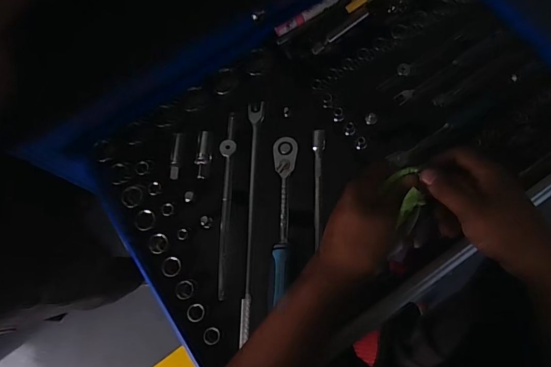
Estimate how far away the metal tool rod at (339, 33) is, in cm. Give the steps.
Edges: (312, 52), (367, 10)
True span ≈ 9.6 cm
Span in pixels = sqrt((367 - 312)^2 + (52 - 10)^2) = 69 px
Focal length ≈ 380 px
Depth = focal length * true span / span in pixels = 380 * 9.6 / 69 = 52.9 cm
